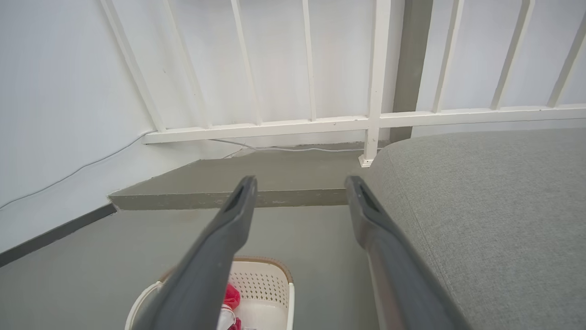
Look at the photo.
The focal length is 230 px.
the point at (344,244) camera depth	25.6 inches.
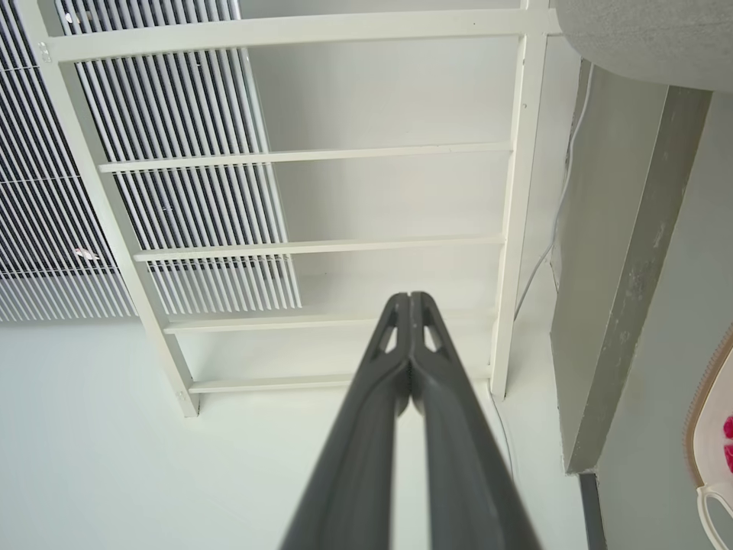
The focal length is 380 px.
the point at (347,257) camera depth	43.8 inches.
